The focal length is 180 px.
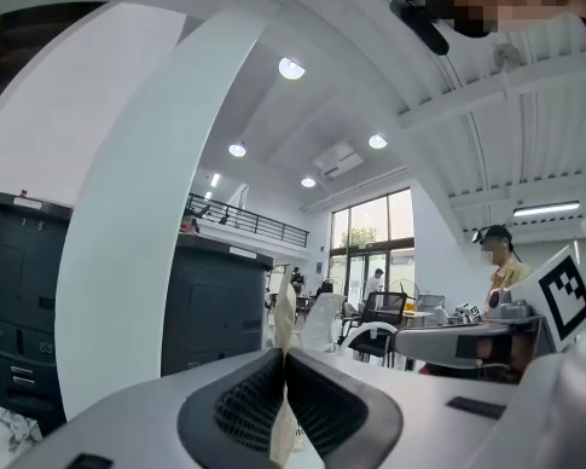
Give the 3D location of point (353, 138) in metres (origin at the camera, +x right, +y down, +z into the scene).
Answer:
(1.662, -2.684, 4.759)

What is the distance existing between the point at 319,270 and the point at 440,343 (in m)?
6.782

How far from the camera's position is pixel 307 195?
7.356 m

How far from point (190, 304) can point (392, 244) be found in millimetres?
5702

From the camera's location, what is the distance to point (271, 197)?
678.3 centimetres

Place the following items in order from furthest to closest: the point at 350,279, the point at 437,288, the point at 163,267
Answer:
the point at 350,279 > the point at 437,288 > the point at 163,267

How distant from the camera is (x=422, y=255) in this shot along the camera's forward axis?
13.685 feet

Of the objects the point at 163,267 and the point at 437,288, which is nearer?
the point at 163,267

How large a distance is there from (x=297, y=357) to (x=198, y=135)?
467mm

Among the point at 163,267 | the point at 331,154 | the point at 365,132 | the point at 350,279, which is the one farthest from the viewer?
the point at 350,279

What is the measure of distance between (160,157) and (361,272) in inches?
241.17

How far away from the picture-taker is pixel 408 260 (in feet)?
15.271

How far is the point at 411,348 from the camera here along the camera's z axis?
12.3 cm

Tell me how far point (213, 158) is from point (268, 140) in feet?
6.225

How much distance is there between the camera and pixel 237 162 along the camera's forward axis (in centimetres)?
574.7

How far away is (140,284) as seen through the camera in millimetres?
255

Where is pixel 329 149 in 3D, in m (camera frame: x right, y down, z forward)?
(1.066, -2.525, 5.204)

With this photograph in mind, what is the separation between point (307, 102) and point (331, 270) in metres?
5.350

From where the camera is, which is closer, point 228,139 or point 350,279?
point 228,139

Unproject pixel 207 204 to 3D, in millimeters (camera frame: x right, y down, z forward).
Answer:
(-2872, -1052, 5824)

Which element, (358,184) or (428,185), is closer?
(428,185)

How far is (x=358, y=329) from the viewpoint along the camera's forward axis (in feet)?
1.305

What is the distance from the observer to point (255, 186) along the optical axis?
6.519 meters
